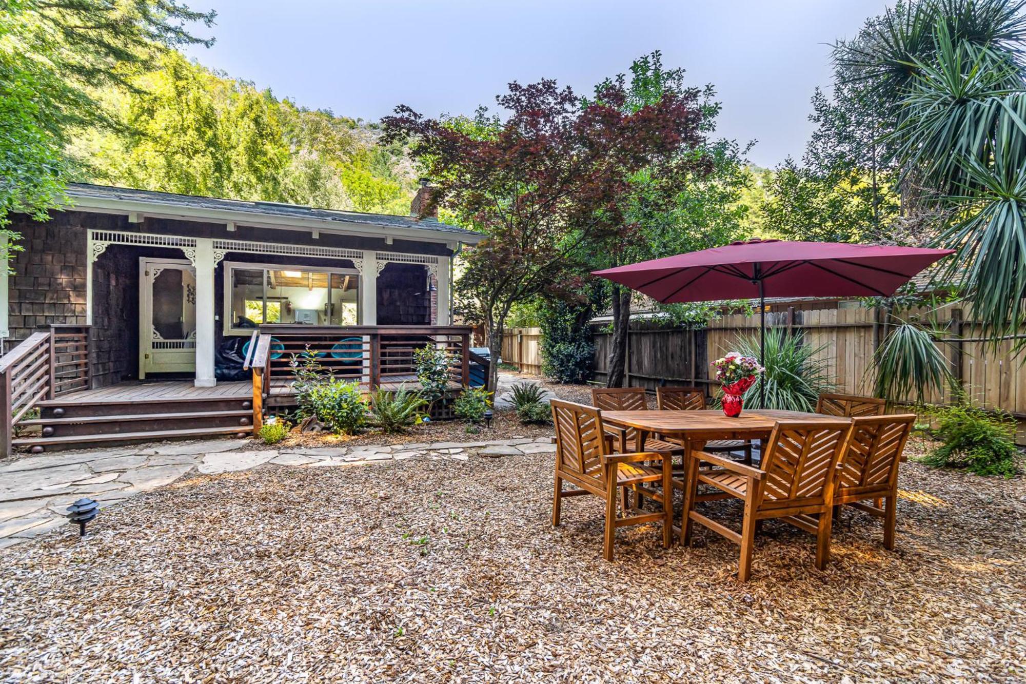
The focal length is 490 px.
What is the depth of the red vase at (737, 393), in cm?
358.0
